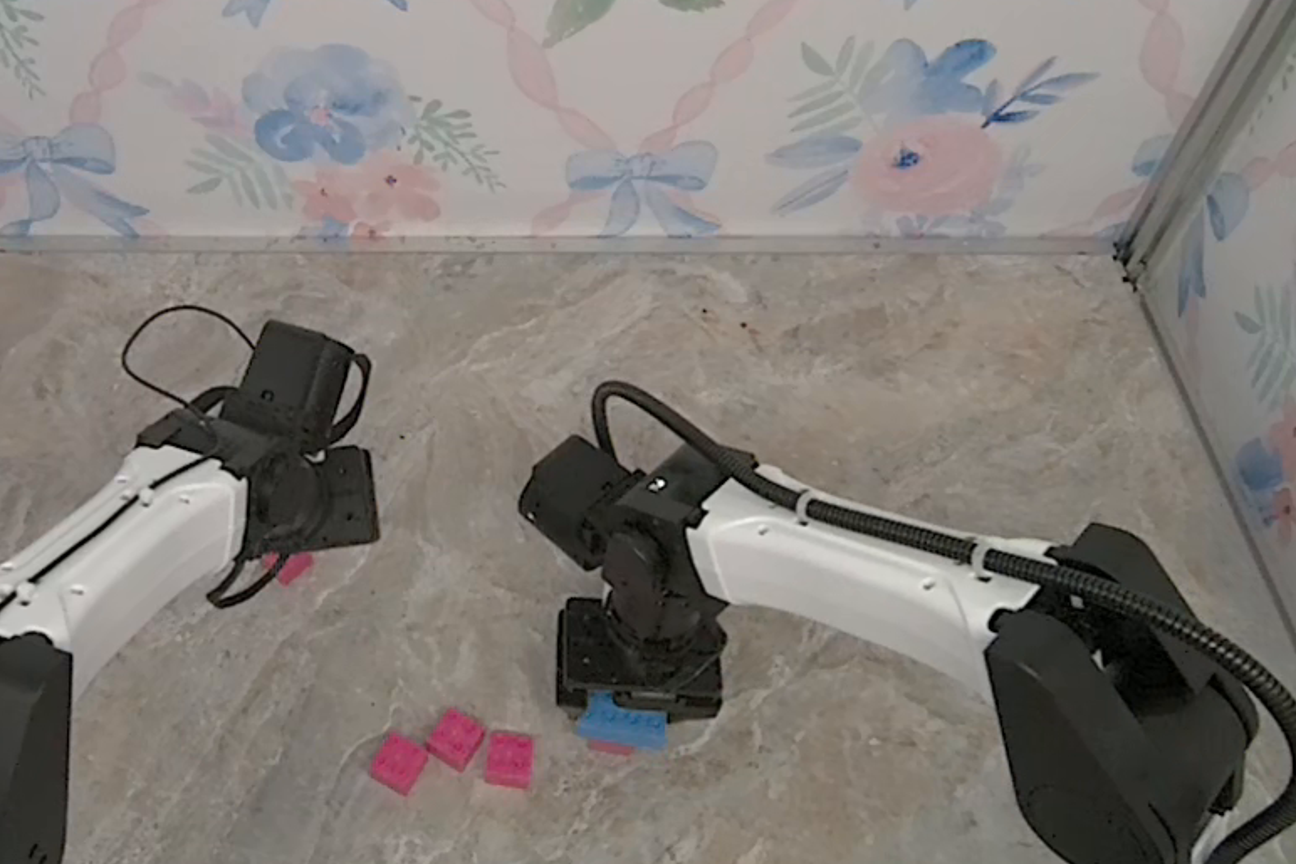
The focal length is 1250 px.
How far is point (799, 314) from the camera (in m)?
1.184
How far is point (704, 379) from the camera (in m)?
1.131
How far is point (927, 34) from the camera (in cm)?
109.2
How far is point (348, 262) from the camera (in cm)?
121.8
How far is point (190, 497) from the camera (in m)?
0.620
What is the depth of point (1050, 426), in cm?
110.0
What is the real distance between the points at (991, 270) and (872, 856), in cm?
60.4
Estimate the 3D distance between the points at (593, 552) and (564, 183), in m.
0.532
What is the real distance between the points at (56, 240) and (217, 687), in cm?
53.3
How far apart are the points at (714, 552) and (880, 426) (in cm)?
51.1
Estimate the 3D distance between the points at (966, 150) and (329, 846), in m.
0.843
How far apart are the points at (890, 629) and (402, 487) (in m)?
0.540
